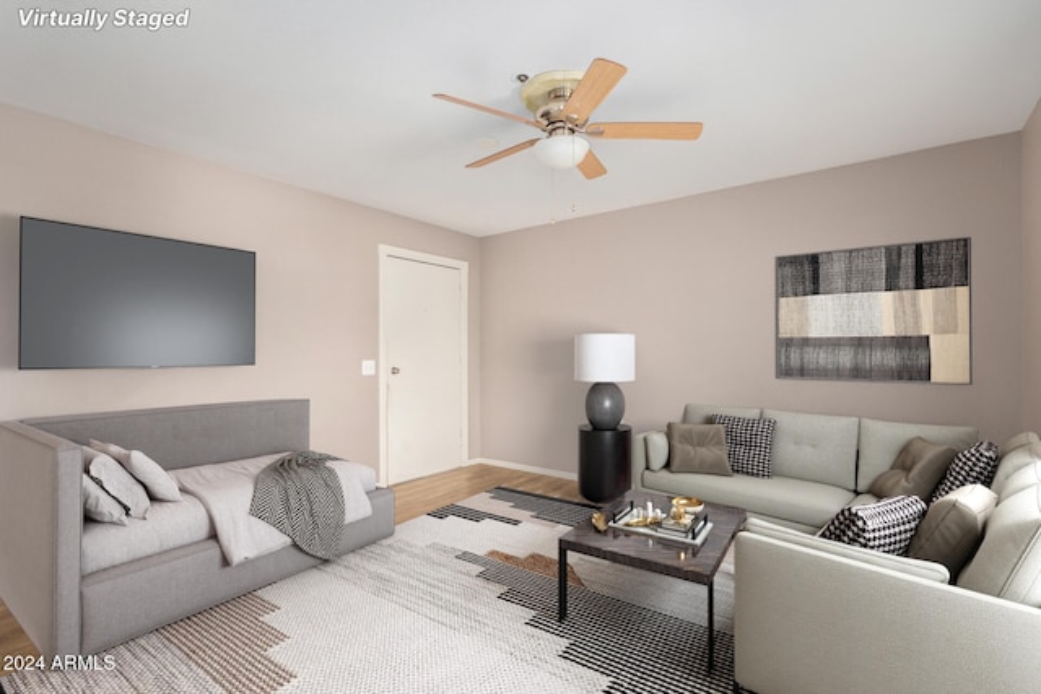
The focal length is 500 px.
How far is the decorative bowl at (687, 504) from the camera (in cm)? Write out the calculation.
Edge pixels: (671, 503), (704, 506)
True size ~ 16.7 cm
Size in the image = sqrt((704 - 671)**2 + (506 - 503)**2) = 33 px
Distance from the camera = focal length * true size / size in the image = 500 * 16.7 / 33 = 253.0 cm
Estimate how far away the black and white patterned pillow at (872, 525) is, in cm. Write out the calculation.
Edge pixels: (817, 535), (926, 505)
True size ~ 37.1 cm
Size in the image = sqrt((926 - 817)**2 + (535 - 505)**2) = 113 px
Distance from the camera = focal length * true size / size in the image = 500 * 37.1 / 113 = 164.2 cm
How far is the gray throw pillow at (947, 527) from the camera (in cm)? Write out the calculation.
Edge pixels: (978, 484), (933, 563)
True size ~ 28.5 cm
Size in the image = sqrt((978 - 933)**2 + (563 - 484)**2) = 91 px
Distance from the camera = focal length * true size / size in the image = 500 * 28.5 / 91 = 156.6 cm
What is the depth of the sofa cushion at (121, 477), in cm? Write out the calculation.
Edge pixels: (83, 448), (146, 514)
True size ~ 39.9 cm
Size in the image = sqrt((146 - 83)**2 + (514 - 448)**2) = 91 px
Distance from the camera = focal length * true size / size in the image = 500 * 39.9 / 91 = 219.2 cm
